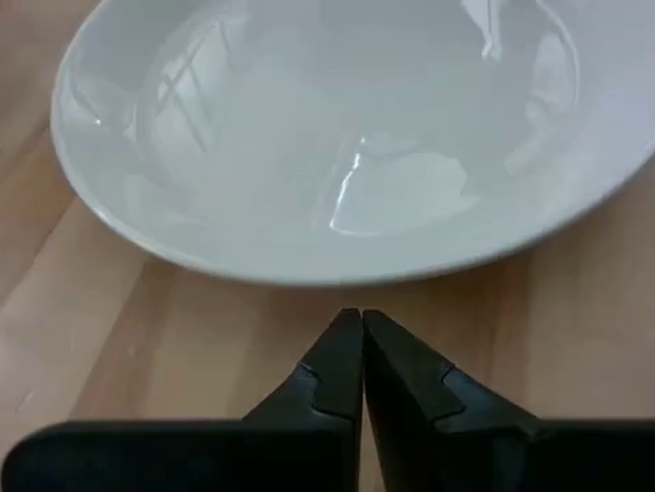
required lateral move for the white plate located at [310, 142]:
left
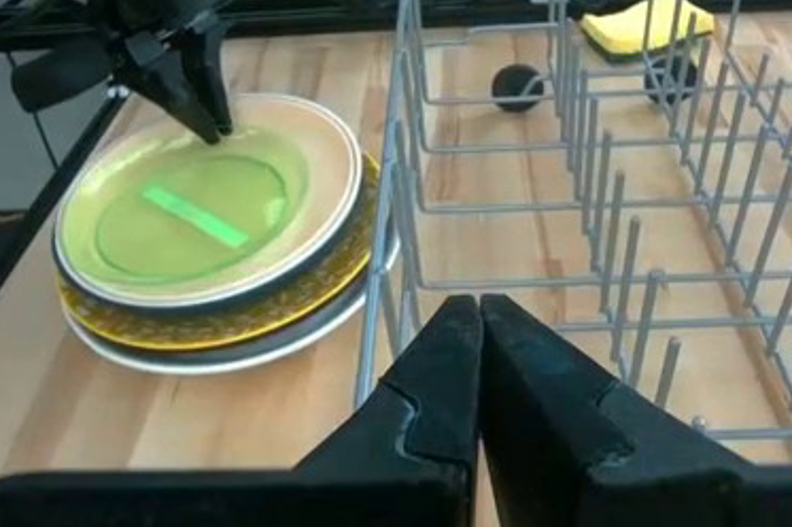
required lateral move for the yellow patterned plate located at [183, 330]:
left
